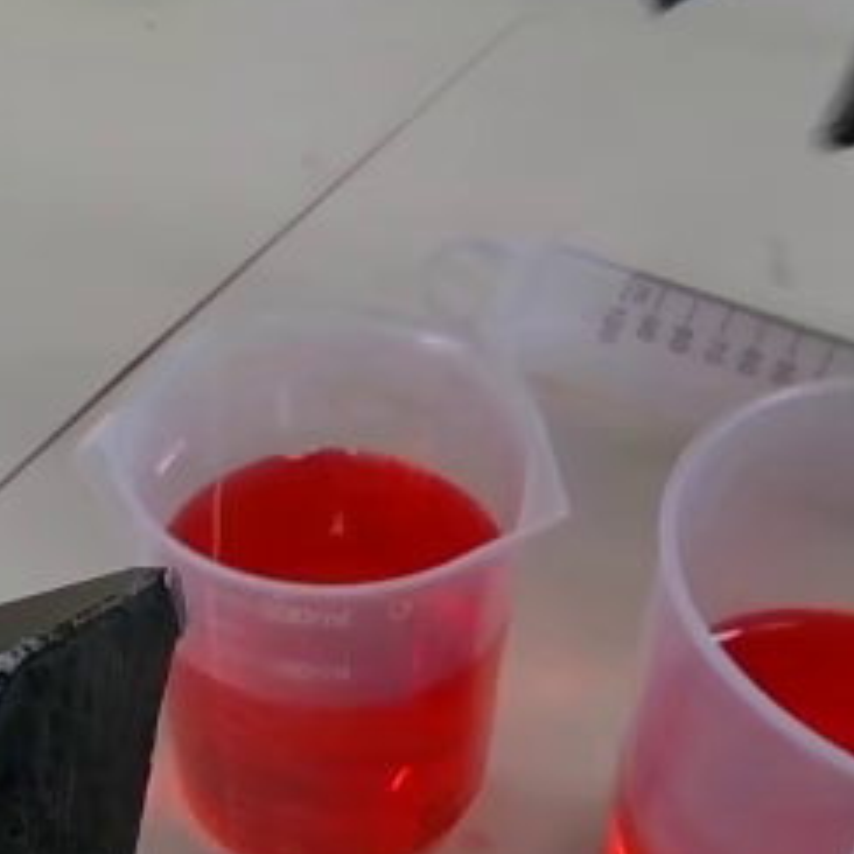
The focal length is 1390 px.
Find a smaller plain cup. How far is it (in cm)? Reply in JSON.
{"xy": [327, 736], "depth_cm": 23.8}
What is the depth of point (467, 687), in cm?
24.9
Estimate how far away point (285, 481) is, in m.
0.270
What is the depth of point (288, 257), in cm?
42.1
